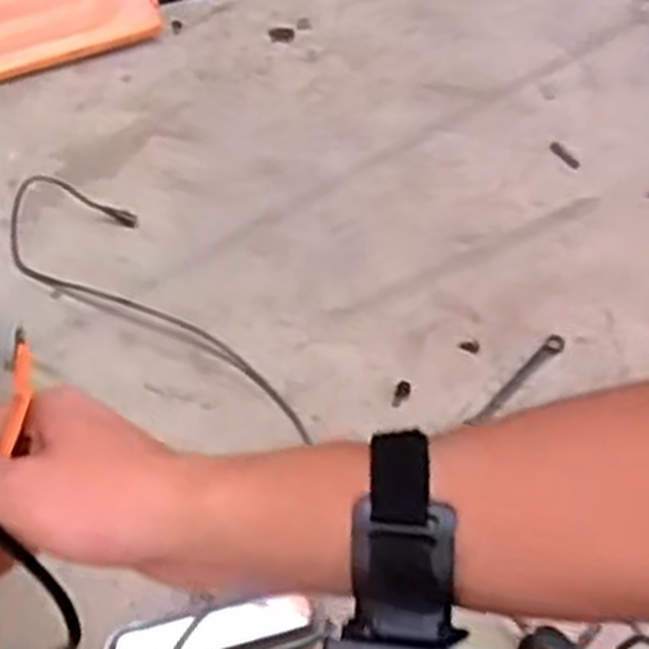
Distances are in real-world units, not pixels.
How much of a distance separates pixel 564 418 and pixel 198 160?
0.771 metres

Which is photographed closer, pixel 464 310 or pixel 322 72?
pixel 464 310

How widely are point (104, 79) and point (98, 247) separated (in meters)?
0.271

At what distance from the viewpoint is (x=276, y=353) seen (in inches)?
36.96

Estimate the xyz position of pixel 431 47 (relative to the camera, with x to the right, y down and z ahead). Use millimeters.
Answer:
(123, -319, 1236)

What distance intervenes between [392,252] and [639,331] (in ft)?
0.751

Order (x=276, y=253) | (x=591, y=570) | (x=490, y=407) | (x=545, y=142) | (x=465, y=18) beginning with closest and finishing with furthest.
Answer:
(x=591, y=570)
(x=490, y=407)
(x=276, y=253)
(x=545, y=142)
(x=465, y=18)

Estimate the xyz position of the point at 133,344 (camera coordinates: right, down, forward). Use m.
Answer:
(-0.168, 0.017, 0.937)

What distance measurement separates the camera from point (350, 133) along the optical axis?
3.746ft

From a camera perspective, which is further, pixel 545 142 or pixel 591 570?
pixel 545 142

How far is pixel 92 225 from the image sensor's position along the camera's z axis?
1013 mm

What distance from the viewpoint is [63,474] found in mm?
398

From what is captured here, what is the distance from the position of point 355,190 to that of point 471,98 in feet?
0.674

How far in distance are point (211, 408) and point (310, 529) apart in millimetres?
516

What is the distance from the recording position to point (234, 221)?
1044 mm

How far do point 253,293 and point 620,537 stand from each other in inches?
25.19

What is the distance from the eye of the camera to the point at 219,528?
38.7cm

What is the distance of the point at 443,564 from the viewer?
385 mm

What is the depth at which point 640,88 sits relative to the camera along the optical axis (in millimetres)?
1222

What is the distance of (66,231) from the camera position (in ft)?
3.304

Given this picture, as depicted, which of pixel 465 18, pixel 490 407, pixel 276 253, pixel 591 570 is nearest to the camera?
pixel 591 570

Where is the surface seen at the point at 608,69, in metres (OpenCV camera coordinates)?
(0.320, -0.290, 1.238)

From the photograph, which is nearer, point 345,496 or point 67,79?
point 345,496
